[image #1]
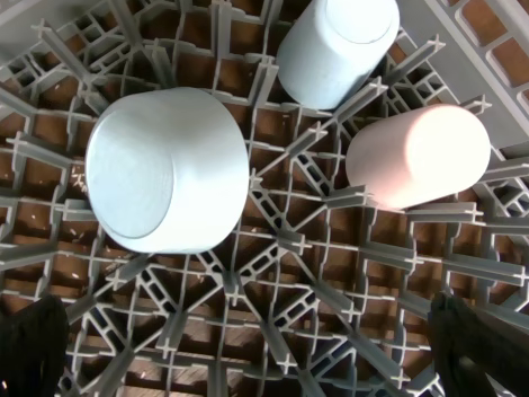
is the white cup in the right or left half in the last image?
left
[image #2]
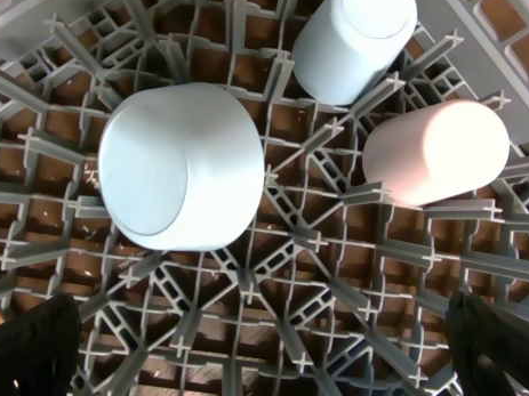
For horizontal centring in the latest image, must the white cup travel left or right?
left
